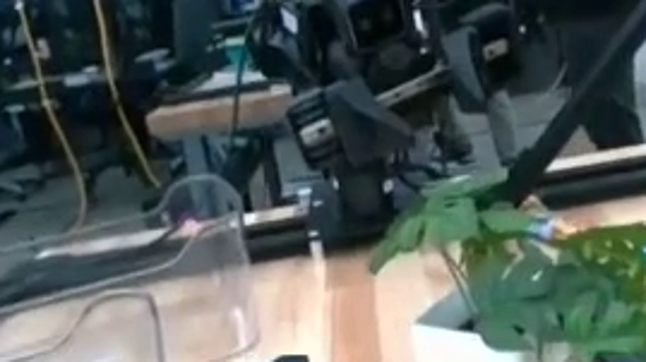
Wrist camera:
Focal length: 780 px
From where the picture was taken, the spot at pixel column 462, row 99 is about 0.59 meters away.
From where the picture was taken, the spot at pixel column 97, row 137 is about 4.00 meters away.
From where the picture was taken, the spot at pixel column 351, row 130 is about 0.59 meters away.
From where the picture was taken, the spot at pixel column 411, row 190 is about 0.76 meters away.
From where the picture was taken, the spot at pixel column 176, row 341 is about 0.58 meters away.
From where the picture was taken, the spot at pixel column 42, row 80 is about 3.98 meters away.
